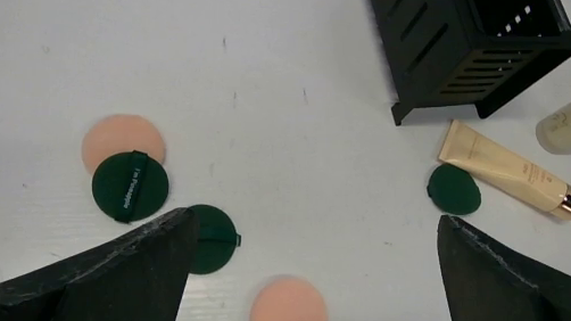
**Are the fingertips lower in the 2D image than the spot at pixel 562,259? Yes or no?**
No

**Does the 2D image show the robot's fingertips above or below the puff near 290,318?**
Above

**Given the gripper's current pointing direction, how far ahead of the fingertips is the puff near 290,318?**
49 millimetres

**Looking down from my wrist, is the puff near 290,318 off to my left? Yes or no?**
Yes

